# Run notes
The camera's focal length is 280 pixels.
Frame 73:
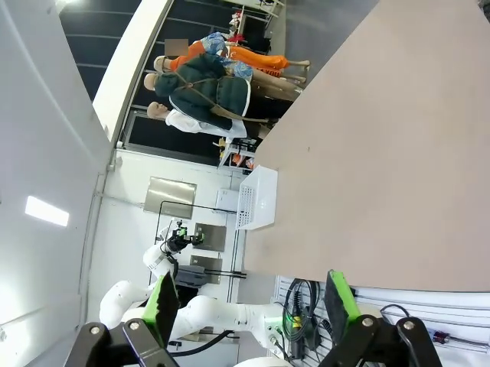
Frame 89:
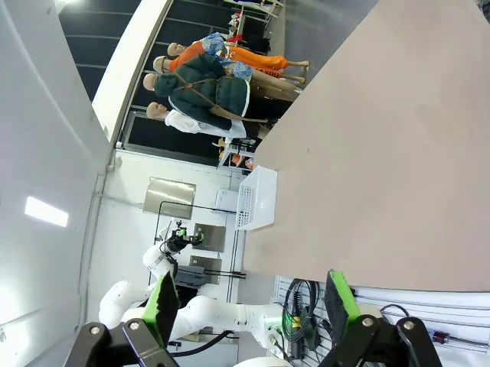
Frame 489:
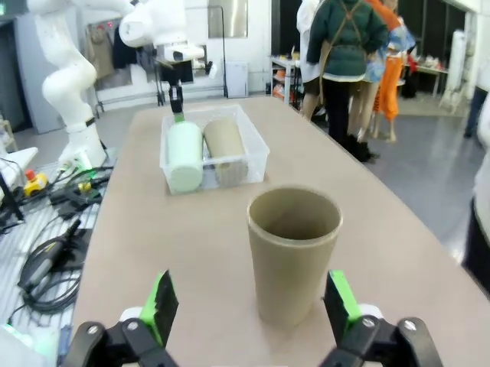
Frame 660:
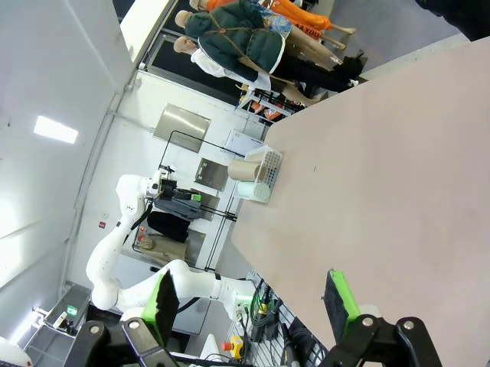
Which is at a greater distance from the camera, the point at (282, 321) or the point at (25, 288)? the point at (25, 288)
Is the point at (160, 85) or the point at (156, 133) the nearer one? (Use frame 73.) the point at (160, 85)
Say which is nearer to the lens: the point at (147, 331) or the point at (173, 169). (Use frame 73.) the point at (147, 331)
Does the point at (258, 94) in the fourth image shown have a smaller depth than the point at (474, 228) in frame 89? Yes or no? no
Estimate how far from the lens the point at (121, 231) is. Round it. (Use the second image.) ~3.9 meters
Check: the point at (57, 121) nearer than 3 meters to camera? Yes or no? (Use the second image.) yes
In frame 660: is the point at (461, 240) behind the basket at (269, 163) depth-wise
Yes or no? no
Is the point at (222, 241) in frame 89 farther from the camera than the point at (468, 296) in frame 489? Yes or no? yes
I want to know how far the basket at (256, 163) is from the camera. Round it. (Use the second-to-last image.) ~0.5 meters
